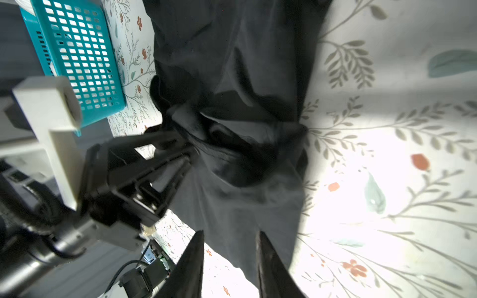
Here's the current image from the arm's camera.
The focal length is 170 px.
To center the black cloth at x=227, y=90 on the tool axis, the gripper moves 0.1 cm left and 6.2 cm up.
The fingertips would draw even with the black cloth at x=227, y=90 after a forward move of 9.1 cm.
